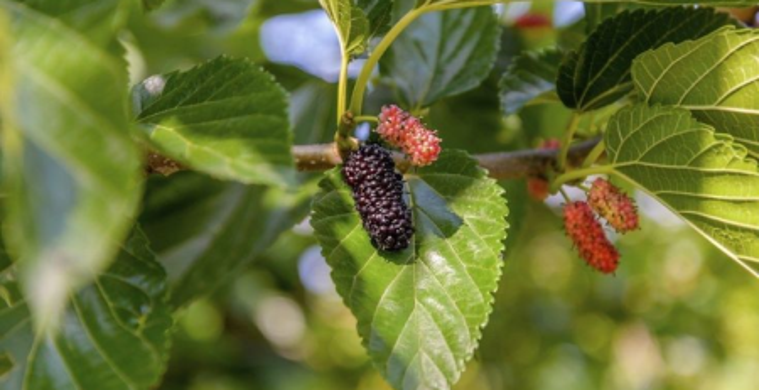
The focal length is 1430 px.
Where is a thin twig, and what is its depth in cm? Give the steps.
Pixel: (491, 162)
Opposite edges: (147, 162), (592, 149)
Span in the image = sqrt((592 - 147)**2 + (162 - 149)**2) = 445 px
Physical span ~ 10.7 cm
Depth = focal length * physical span / span in the image = 1430 * 10.7 / 445 = 34.4 cm
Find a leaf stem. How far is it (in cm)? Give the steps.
Pixel: (378, 56)
Opposite edges: (349, 108), (420, 7)
Span in the image = sqrt((420 - 349)**2 + (108 - 7)**2) = 123 px
Physical span ~ 2.6 cm
Depth = focal length * physical span / span in the image = 1430 * 2.6 / 123 = 30.2 cm
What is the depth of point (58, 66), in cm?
21.0
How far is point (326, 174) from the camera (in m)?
0.30
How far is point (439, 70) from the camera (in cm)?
38.5
